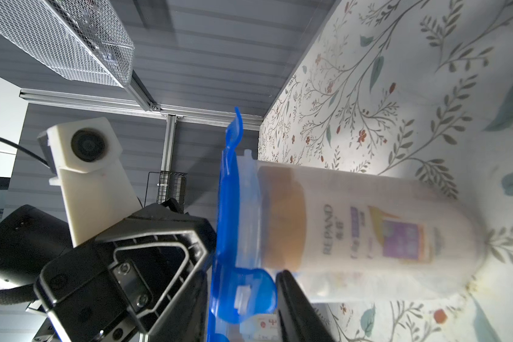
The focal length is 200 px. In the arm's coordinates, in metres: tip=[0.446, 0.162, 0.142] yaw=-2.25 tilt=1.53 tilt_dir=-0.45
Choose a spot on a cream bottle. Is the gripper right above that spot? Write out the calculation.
Cream bottle: pixel (372, 235)
Where the gripper would land: (308, 286)
Offset right in the image ≈ 0.017 m
Offset up in the image ≈ 0.019 m
Image right, in the arm's axes = (cos(yaw), sin(yaw)) = (cos(-2.25), sin(-2.25)) = (-0.628, -0.778)
Image up, in the arm's axes = (-sin(yaw), cos(yaw)) = (0.778, -0.628)
Move = offset right × image right + offset up × image up = 0.017 × (-0.628, -0.778) + 0.019 × (0.778, -0.628) = (0.004, -0.025) m
Target = tip + move = (0.446, 0.162) + (0.004, -0.025) = (0.450, 0.137) m
Length of the move = √(0.004² + (-0.025)²) = 0.025 m
Lined up (within 0.02 m)? 0.025 ≥ 0.02, so no
